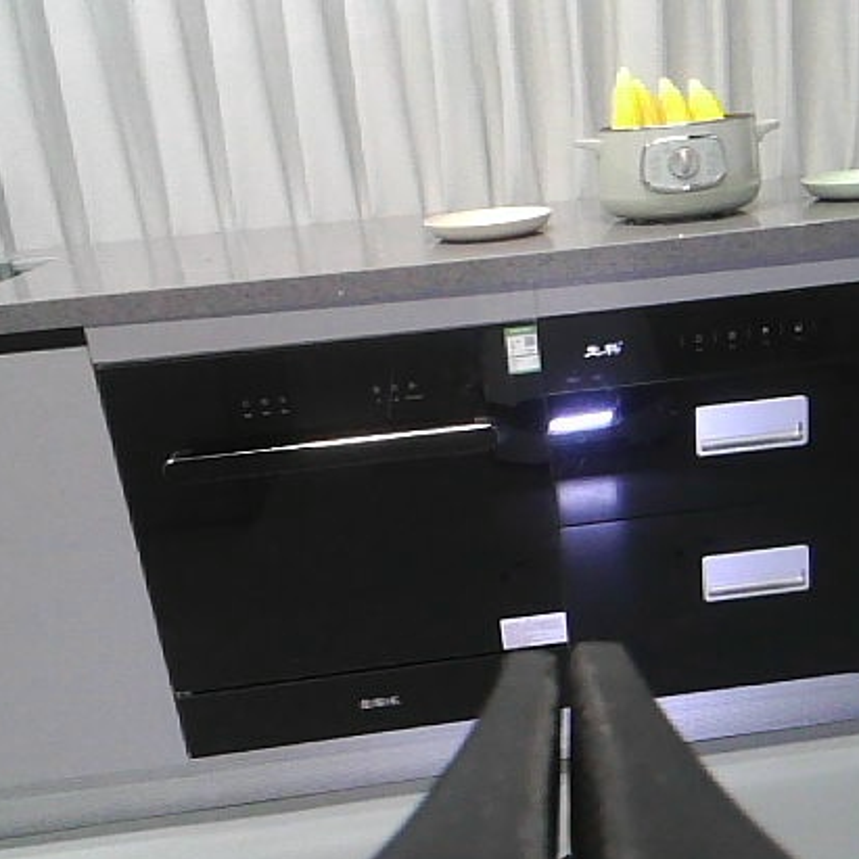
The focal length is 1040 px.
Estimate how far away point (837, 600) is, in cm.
160.5
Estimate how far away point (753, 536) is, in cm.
155.1
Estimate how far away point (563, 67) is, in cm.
188.9
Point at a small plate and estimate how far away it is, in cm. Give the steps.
Position in the image: (506, 220)
Edge pixels: (427, 229), (546, 219)
Apparent size = √((546 − 427)² + (229 − 219)²) = 119 px
Real size ≈ 17.2 cm
Distance from the camera = focal length × real size / apparent size = 1040 × 17.2 / 119 = 150.3 cm
